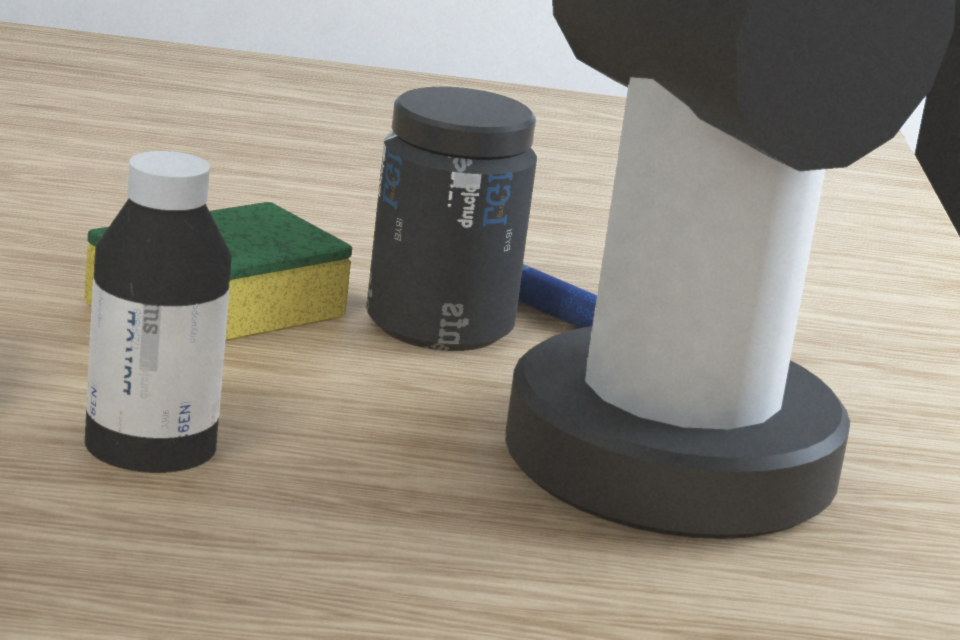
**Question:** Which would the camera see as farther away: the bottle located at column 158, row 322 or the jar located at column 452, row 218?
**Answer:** the jar

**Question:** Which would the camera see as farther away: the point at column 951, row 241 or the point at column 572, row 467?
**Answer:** the point at column 951, row 241

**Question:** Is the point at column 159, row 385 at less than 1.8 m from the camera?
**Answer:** yep

